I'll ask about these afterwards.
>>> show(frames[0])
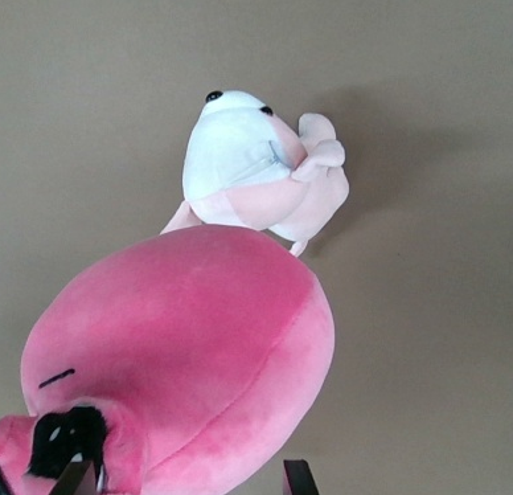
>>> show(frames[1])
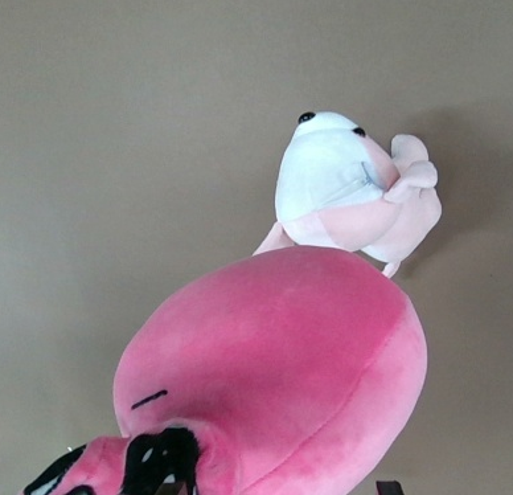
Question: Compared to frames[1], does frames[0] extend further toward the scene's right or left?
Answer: Right

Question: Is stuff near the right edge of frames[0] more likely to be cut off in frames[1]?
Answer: Yes

